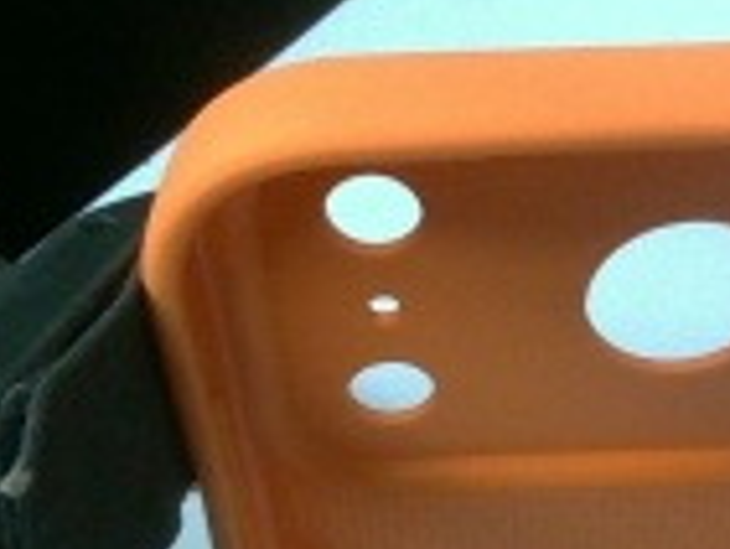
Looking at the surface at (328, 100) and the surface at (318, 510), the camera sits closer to the surface at (328, 100).
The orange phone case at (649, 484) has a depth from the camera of 92 millimetres.
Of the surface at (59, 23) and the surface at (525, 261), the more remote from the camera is the surface at (59, 23).
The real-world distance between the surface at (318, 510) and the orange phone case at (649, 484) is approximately 28 millimetres.
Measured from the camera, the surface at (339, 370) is 91 millimetres away.
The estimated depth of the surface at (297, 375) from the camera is 92 millimetres.
